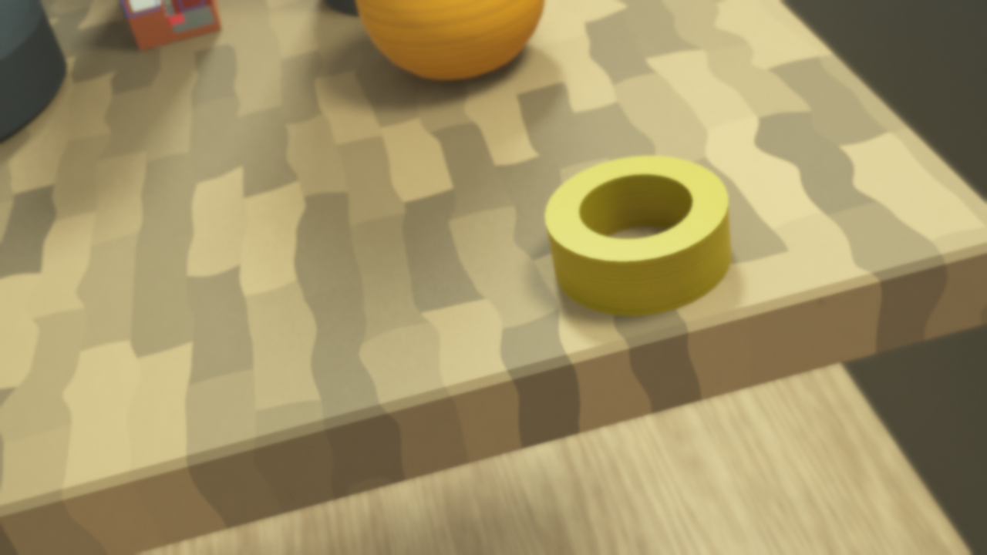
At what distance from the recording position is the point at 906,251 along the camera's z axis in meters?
0.329

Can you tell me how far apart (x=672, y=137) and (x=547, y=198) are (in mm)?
50

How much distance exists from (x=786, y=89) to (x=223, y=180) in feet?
0.651

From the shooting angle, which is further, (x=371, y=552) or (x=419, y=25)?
(x=371, y=552)

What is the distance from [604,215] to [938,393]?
2.786 feet

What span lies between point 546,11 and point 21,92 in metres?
0.213

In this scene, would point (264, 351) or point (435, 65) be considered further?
point (435, 65)

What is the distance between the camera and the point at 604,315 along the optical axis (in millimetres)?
329

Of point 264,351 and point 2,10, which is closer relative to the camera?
point 264,351

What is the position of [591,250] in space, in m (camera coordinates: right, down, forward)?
(0.026, -0.007, 0.322)

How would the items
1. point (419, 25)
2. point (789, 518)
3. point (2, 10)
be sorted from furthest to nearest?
point (789, 518), point (2, 10), point (419, 25)

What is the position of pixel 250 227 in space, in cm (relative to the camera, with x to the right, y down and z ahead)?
(-8.0, -1.6, 39.6)

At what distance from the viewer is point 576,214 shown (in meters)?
0.336

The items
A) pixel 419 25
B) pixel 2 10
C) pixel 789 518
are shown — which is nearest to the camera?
pixel 419 25

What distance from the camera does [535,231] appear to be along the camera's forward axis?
366 millimetres

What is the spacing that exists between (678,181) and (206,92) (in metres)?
0.225

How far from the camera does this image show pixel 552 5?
0.492 m

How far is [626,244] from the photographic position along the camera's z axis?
0.321 metres

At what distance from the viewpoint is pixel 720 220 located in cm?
32.3

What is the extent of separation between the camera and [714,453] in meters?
1.281

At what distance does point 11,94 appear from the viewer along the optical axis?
18.61 inches

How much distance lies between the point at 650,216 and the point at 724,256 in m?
0.033

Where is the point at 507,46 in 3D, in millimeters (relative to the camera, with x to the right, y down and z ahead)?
(5, -83, 430)
